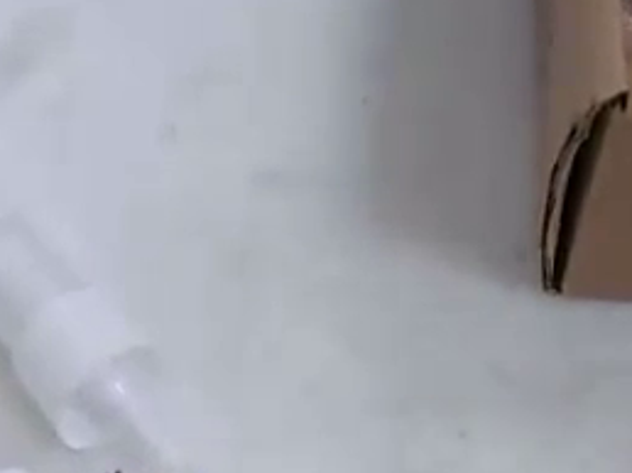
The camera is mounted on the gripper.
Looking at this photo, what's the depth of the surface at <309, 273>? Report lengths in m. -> around 0.209 metres
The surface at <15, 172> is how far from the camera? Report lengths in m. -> around 0.228 metres
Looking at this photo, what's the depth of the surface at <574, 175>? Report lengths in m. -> around 0.179 metres
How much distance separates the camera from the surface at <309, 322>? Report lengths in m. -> around 0.203 metres
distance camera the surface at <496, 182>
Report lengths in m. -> around 0.218 metres
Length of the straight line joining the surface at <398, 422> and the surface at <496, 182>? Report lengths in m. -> around 0.054 metres
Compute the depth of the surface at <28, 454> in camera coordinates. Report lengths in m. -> around 0.191 metres
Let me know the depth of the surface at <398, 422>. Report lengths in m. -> around 0.190 metres
